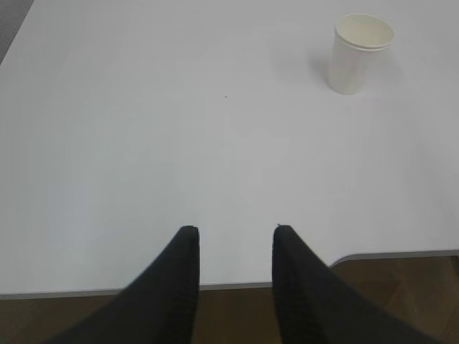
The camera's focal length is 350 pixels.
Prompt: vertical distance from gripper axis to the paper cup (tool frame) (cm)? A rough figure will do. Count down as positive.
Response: -6

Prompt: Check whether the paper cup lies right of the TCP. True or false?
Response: True.

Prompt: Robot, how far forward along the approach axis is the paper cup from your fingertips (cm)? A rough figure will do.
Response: 40

